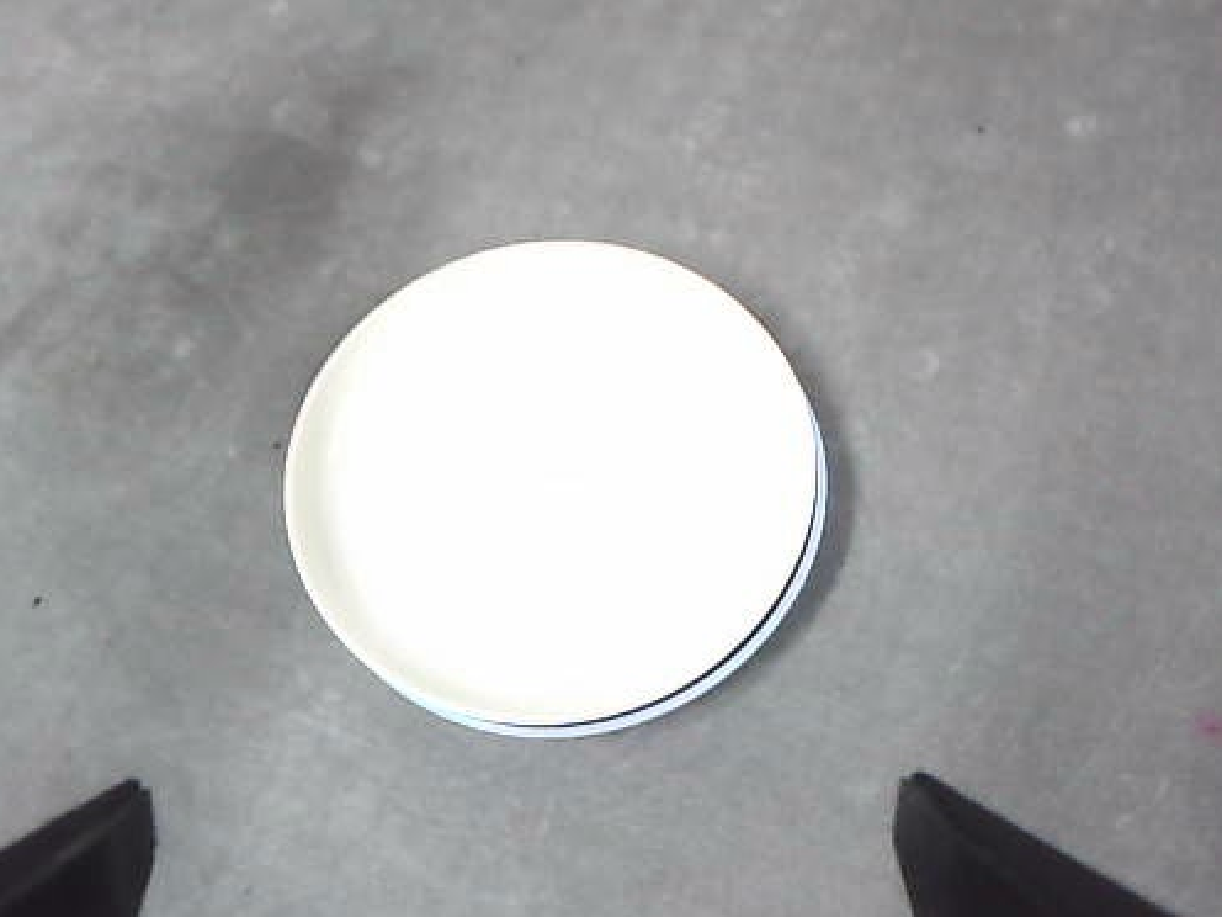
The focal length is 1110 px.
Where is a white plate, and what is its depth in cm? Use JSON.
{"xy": [558, 452], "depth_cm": 45.8}
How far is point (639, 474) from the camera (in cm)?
44.7
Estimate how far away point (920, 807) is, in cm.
11.6
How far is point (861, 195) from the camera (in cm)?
49.0
